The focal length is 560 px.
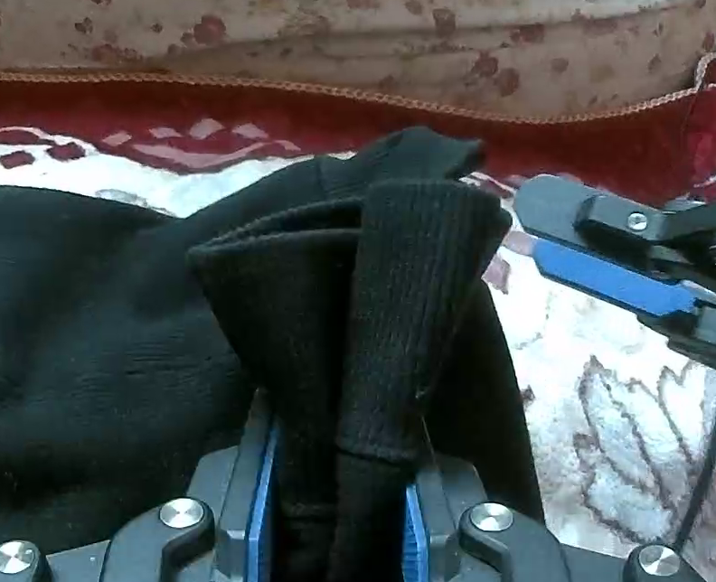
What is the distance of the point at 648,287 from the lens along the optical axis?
172 mm

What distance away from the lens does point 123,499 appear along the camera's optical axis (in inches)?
4.58

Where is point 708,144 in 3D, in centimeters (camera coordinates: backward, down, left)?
(-39.7, -12.4, -30.2)

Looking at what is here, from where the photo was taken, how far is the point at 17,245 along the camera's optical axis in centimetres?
13.6

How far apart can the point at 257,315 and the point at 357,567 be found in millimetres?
53

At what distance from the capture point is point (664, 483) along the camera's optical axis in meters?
0.20

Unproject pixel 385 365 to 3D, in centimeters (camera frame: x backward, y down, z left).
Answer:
(-9.4, 1.3, -0.5)

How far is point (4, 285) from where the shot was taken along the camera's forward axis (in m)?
0.13

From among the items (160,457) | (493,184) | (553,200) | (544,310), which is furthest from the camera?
(493,184)

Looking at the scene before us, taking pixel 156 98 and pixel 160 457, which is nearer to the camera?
pixel 160 457

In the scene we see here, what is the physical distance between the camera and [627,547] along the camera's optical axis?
0.567 feet

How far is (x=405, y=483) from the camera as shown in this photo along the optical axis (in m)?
0.10

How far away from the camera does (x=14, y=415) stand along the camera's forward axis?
0.376ft

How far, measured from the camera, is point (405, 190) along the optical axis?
9.0cm

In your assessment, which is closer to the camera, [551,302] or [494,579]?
[494,579]

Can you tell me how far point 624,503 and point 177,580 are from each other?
0.18m

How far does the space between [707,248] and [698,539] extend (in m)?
0.15

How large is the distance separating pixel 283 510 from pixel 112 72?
369mm

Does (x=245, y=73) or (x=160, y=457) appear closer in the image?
(x=160, y=457)

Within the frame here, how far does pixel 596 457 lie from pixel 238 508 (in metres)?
0.17

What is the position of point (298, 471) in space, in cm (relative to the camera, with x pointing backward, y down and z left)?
(-10.1, 3.4, 1.1)

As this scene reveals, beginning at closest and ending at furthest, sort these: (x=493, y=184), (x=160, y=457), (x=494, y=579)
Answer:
(x=494, y=579) < (x=160, y=457) < (x=493, y=184)

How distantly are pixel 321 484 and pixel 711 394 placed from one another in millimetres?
237
